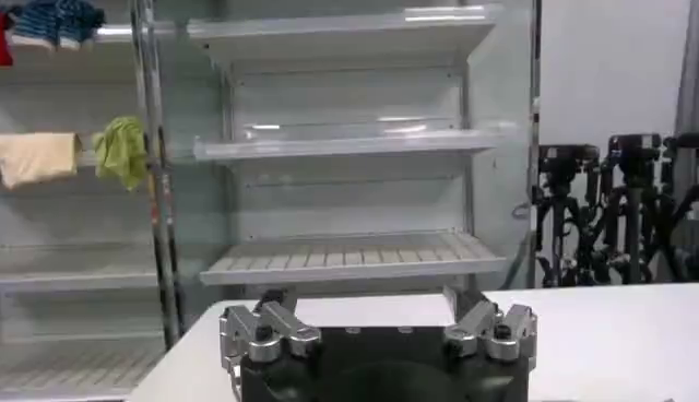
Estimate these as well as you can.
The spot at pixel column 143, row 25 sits 33.9 inches from the camera.
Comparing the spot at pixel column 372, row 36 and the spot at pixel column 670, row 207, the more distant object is the spot at pixel column 670, row 207.
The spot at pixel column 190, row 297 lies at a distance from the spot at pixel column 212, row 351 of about 22.5 inches.
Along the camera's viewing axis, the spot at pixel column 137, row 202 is 54.6 inches out.
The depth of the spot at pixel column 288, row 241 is 53.5 inches.
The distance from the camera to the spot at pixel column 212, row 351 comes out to 20.0 inches.
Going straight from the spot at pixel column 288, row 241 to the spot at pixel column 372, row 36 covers 30.1 inches.
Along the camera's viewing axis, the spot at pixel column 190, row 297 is 40.0 inches out.
